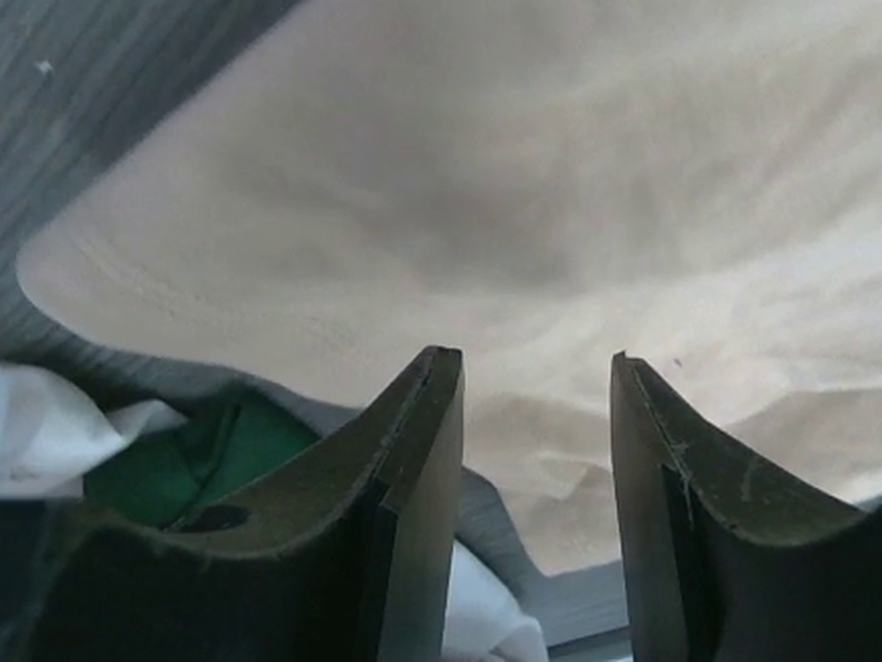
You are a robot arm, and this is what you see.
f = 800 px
### Left or right: which way must the jaws travel to line up with the tan cloth seen at (777, 88)?
(A) right (B) left
A

### How far should the end effector advance along its axis to be level with the tan cloth seen at (777, 88)?
(A) 2.3 cm (B) 1.2 cm
A

